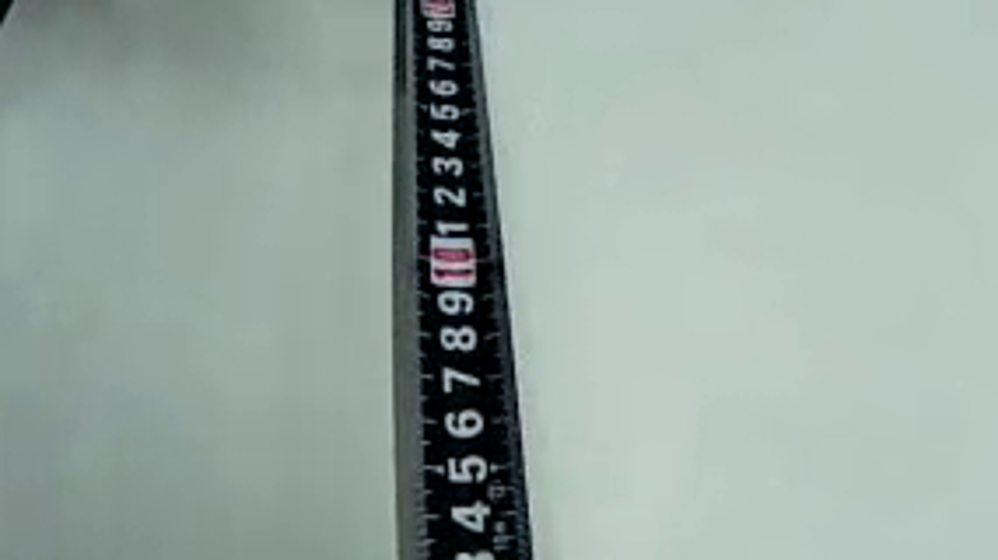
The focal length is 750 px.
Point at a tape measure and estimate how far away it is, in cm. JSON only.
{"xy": [463, 502], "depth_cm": 14.4}
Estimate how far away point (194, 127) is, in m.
0.21
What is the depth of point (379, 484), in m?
0.16
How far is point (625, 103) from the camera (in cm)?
20.9
